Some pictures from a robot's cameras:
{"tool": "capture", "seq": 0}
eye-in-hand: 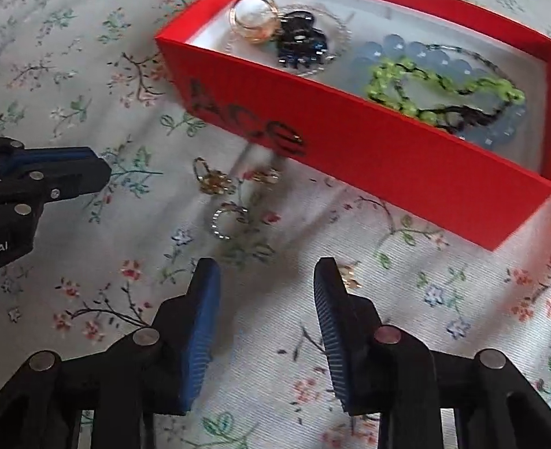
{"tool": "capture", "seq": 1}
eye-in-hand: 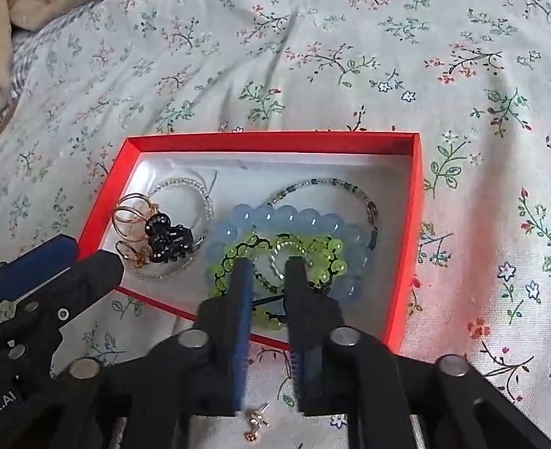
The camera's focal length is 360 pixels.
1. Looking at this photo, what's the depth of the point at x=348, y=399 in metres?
Roughly 0.069 metres.
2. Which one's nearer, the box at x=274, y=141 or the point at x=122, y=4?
The box at x=274, y=141, by the look of it.
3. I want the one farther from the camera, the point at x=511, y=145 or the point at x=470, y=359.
The more distant is the point at x=511, y=145.
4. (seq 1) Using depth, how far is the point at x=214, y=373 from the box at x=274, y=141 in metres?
Approximately 0.122 metres.
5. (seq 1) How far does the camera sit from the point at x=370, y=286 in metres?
Its depth is about 0.134 metres.
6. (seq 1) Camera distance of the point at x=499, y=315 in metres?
The camera is 0.141 metres from the point at x=499, y=315.
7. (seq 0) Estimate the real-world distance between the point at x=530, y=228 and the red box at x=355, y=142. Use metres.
Estimated: 0.103 metres.
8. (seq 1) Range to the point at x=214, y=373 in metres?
Estimated at 0.074 metres.
